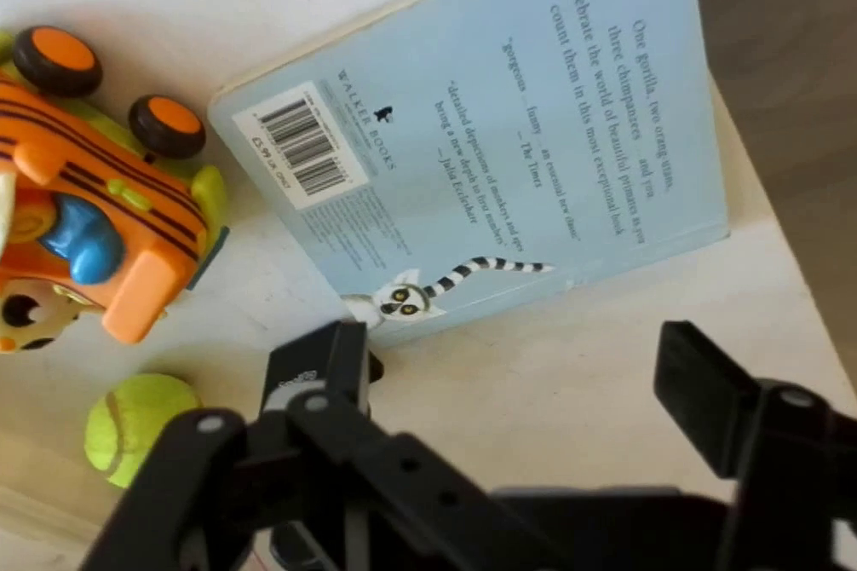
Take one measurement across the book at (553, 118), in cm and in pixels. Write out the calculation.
Physical span ≈ 19.3 cm
Endpoints: (274, 209), (706, 69)
Apparent span = √((706 − 274)² + (209 − 69)²) = 454 px
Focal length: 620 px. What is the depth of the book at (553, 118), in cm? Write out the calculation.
Distance from the camera = focal length × physical span ÷ apparent span = 620 × 19.3 ÷ 454 = 26.4 cm
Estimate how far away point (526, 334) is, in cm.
35.9
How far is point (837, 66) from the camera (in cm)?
78.5
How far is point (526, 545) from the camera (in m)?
0.074
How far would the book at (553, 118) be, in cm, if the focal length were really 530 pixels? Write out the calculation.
Distance from the camera = focal length × physical span ÷ apparent span = 530 × 19.3 ÷ 454 = 22.5 cm
